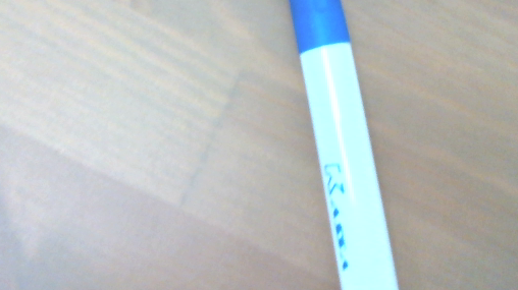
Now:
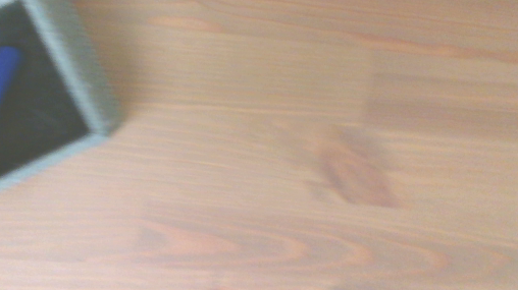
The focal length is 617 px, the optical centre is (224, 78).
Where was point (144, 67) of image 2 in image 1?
out of view
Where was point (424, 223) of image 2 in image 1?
out of view
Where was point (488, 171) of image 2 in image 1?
out of view
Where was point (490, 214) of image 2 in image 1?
out of view
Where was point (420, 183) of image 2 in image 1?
out of view
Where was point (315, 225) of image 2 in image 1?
out of view
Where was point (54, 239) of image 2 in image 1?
out of view
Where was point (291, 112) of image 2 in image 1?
out of view
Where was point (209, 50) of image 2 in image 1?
out of view
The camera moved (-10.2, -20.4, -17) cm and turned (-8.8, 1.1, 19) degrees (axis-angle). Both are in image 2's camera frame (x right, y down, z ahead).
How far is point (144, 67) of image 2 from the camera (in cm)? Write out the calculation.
Match in image 1: out of view, so can't triangulate
Depth by eye ~ 34.2 cm
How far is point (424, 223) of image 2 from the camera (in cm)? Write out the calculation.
Match in image 1: out of view, so can't triangulate
Depth by eye ~ 35.6 cm
